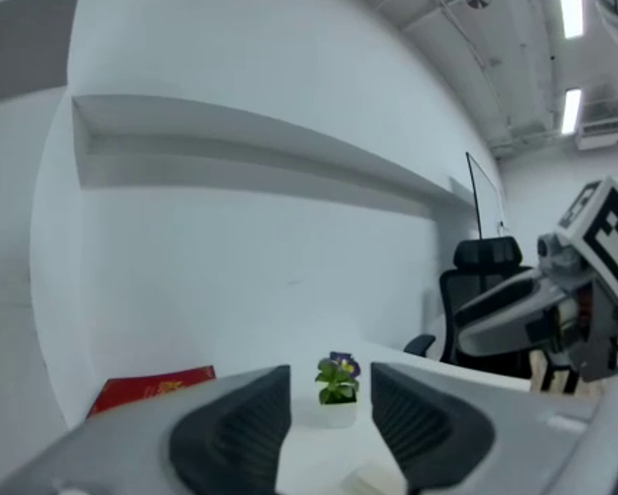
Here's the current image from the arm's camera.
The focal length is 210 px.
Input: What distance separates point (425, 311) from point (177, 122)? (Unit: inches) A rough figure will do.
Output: 53
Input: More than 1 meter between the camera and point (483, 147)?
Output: Yep.
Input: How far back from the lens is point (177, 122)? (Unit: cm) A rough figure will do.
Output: 42
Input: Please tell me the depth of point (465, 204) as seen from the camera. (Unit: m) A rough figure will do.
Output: 1.34
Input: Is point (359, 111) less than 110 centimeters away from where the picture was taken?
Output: Yep.
